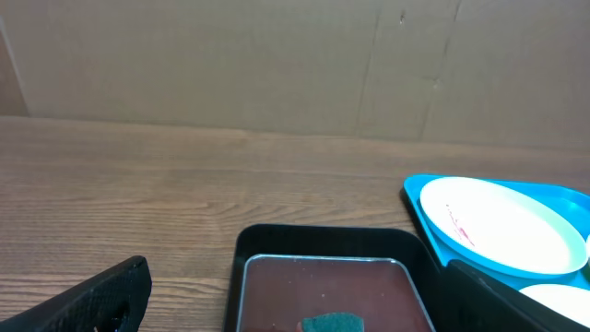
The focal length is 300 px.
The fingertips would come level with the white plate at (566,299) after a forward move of 12.9 cm.
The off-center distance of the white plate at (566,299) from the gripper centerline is 25.7 cm right.
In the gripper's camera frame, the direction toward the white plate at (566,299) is down.
